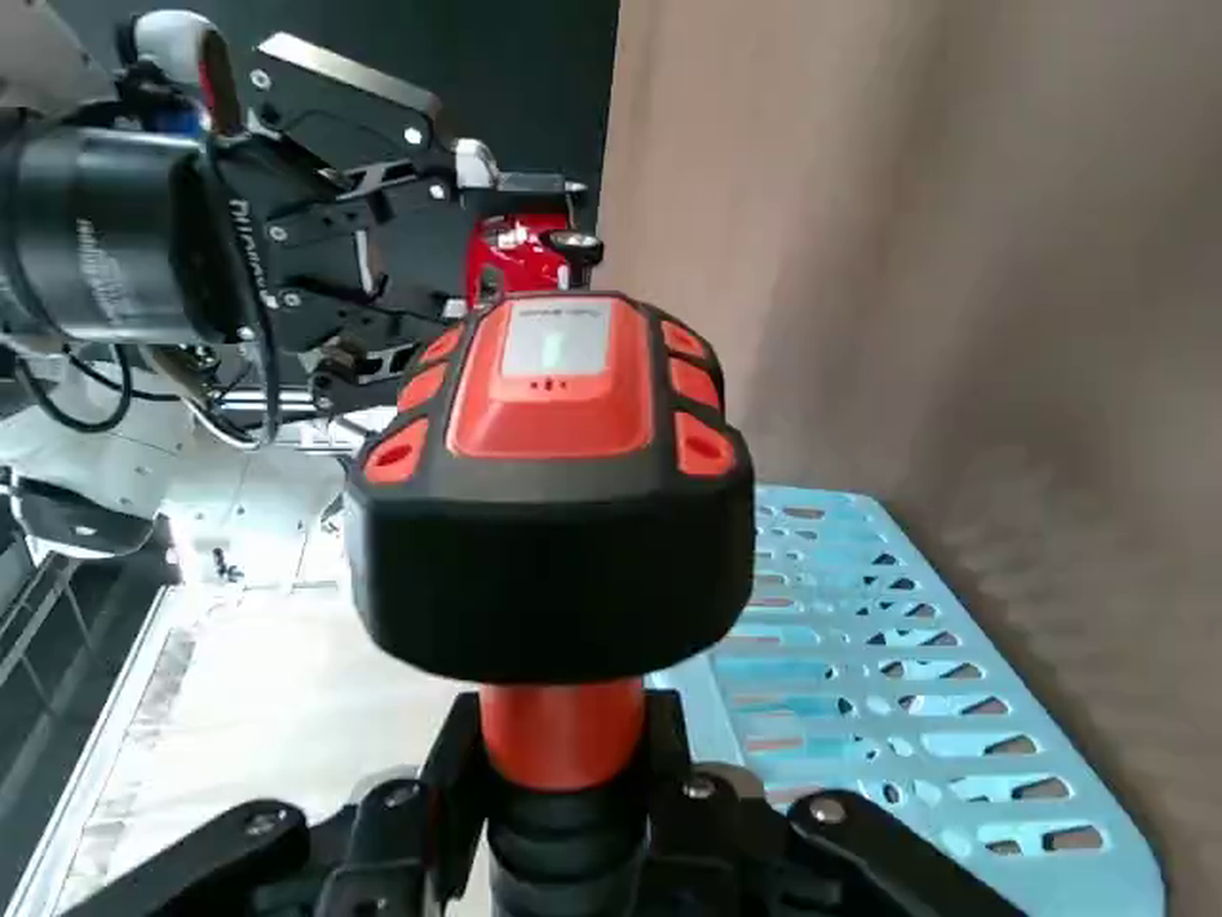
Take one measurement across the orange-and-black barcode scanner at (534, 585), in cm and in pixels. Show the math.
Physical size ~ 6.2 cm
Edge pixels: (373, 638), (753, 514)
Size in pixels = sqrt((753 - 373)**2 + (638 - 514)**2) = 400 px
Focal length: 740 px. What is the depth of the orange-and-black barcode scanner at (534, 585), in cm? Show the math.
Distance from the camera = focal length * physical size / size in pixels = 740 * 6.2 / 400 = 11.5 cm
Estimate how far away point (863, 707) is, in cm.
29.9
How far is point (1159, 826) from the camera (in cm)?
26.4
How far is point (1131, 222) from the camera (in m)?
0.275
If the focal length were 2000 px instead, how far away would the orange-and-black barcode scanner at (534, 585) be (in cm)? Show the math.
Distance from the camera = focal length * physical size / size in pixels = 2000 * 6.2 / 400 = 31.0 cm
